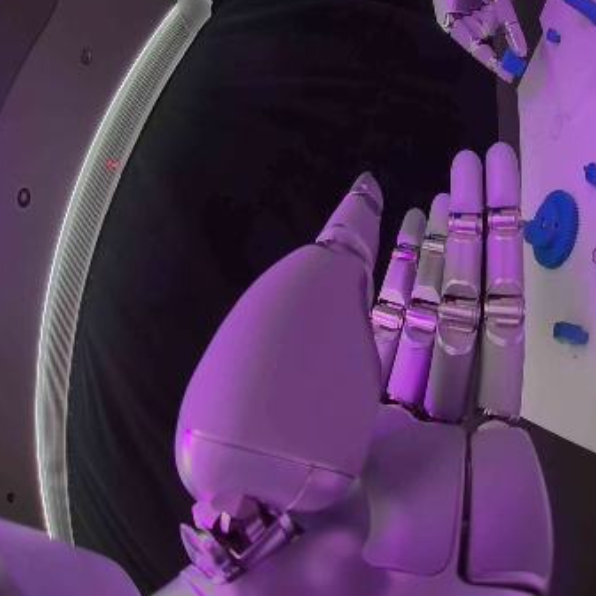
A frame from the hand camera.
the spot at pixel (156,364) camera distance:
79.3cm
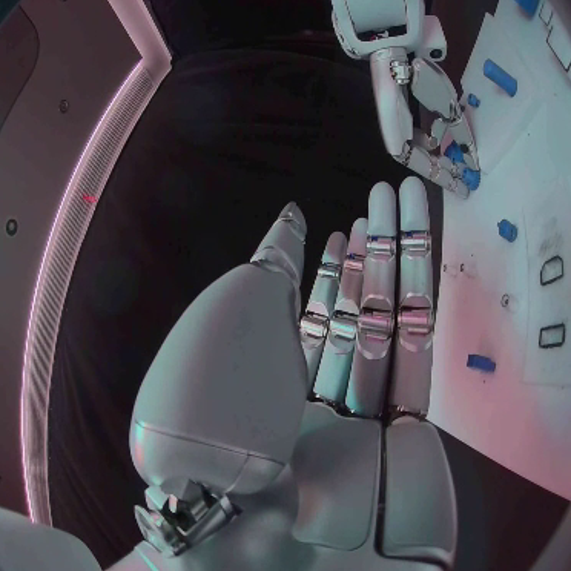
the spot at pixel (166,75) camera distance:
94.6cm
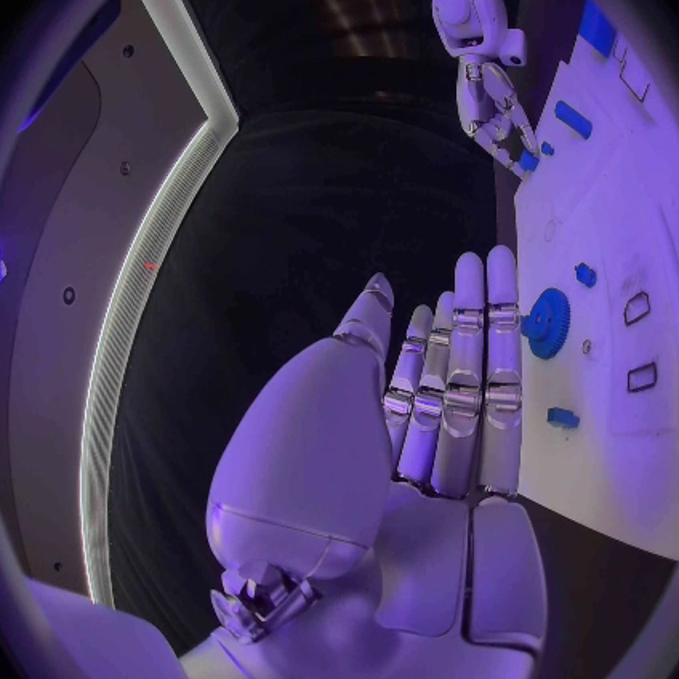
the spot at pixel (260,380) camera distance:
68.7cm
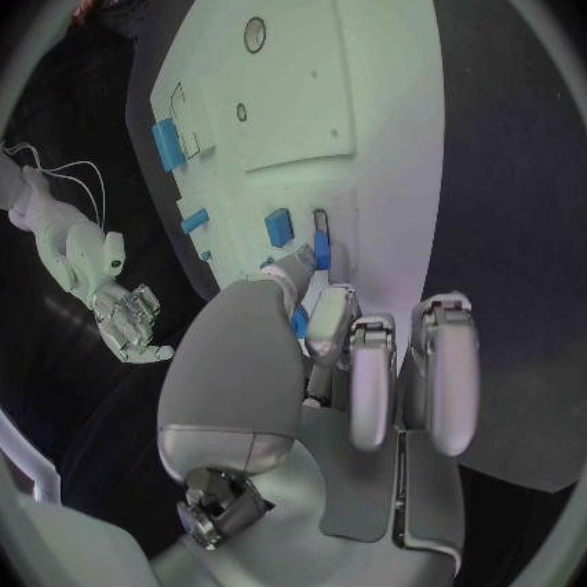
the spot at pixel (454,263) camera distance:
10.4cm
